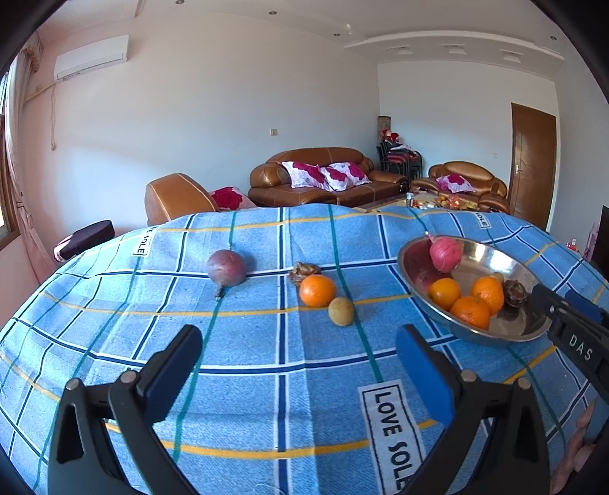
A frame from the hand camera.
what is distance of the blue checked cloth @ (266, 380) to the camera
17 cm

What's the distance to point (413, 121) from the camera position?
330 cm

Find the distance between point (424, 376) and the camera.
7 cm

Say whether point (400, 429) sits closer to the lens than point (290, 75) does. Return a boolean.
True

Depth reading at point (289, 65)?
230 cm

